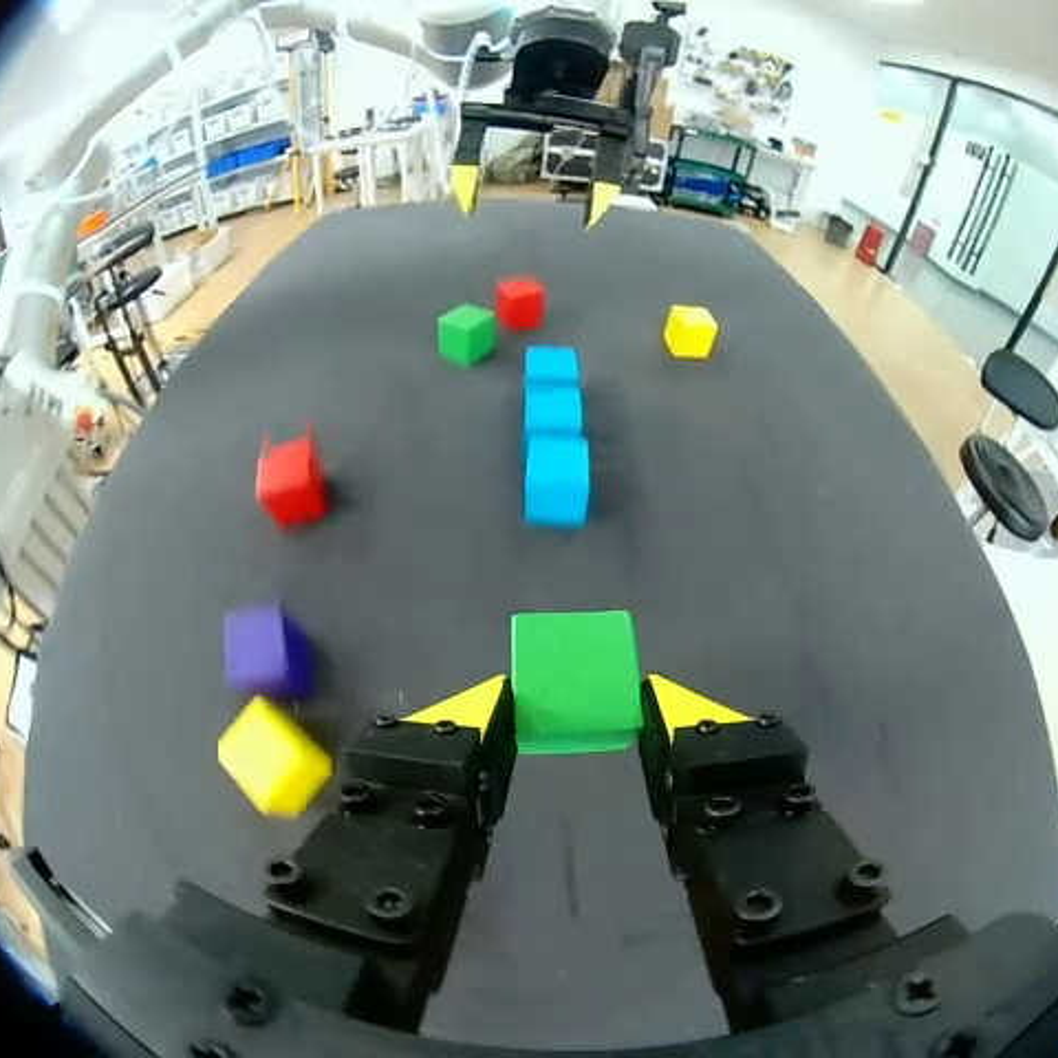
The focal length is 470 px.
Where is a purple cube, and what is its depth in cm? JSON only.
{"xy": [263, 644], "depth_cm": 14.6}
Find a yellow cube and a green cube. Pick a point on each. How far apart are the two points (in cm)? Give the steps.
Yellow cube: at (267, 754), depth ≈ 12.1 cm
Green cube: at (576, 693), depth ≈ 9.6 cm
Difference in the image plane ≈ 12.4 cm
Depth difference = 12.1 − 9.6 = 2.5 cm
Distance = √(difference in the image plane² + depth difference²) = √(12.4² + 2.5²) = 12.6 cm
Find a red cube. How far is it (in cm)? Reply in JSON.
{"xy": [519, 292], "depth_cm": 32.9}
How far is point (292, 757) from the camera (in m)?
0.124
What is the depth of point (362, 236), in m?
0.461
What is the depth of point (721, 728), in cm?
7.6
